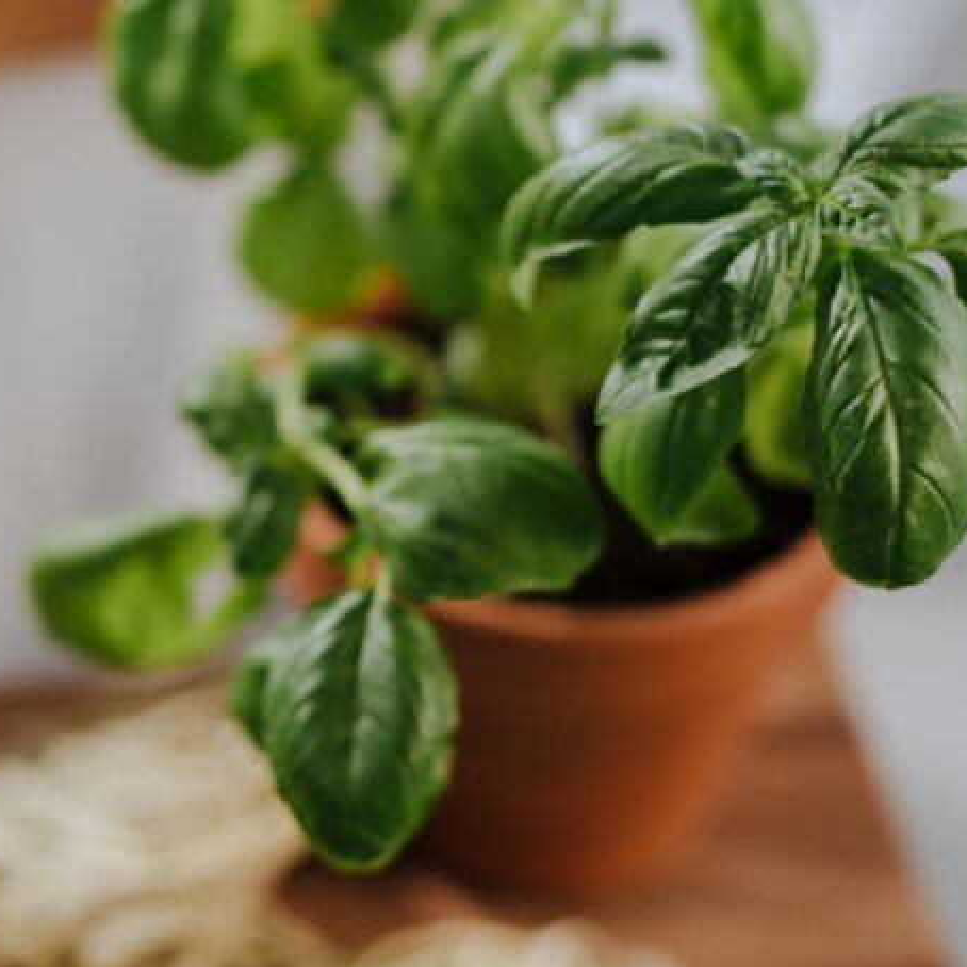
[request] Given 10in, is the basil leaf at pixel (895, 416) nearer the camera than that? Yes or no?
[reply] no
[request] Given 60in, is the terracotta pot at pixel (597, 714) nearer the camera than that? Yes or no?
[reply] yes
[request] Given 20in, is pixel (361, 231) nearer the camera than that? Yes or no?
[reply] no
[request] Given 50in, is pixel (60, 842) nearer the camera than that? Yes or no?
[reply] yes
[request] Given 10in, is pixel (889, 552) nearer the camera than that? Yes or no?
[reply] no
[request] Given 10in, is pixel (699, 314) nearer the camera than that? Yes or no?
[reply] no
